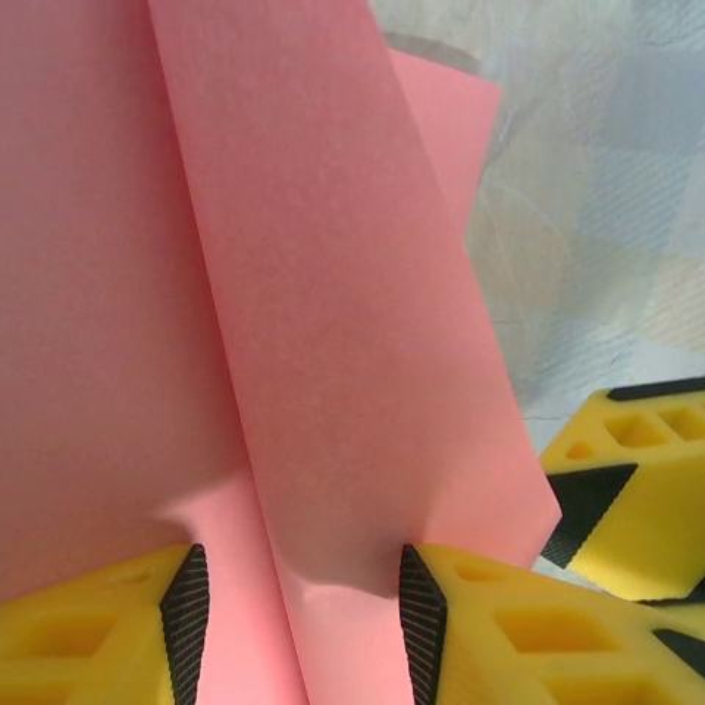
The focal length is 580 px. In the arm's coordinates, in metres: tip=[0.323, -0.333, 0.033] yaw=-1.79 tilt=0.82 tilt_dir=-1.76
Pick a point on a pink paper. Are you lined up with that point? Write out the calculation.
Pink paper: at (385, 434)
Where the gripper would land if it went straight down: (299, 570)
Error right in the image ~ 0.013 m
Error up in the image ~ 0.023 m
Image right, in the arm's axes = (cos(yaw), sin(yaw)) = (cos(-1.79), sin(-1.79)) = (-0.217, -0.976)
Image up, in the arm's axes = (-sin(yaw), cos(yaw)) = (0.976, -0.217)
Move = error right * image right + error up * image up = 0.013 * (-0.217, -0.976) + 0.023 * (0.976, -0.217) = (0.020, -0.018) m
Target = tip + move = (0.323, -0.333) + (0.020, -0.018) = (0.343, -0.351) m
Length of the move = sqrt(0.020**2 + (-0.018)**2) = 0.027 m
Lined up (within 0.02 m)? 0.027 >= 0.02, so no
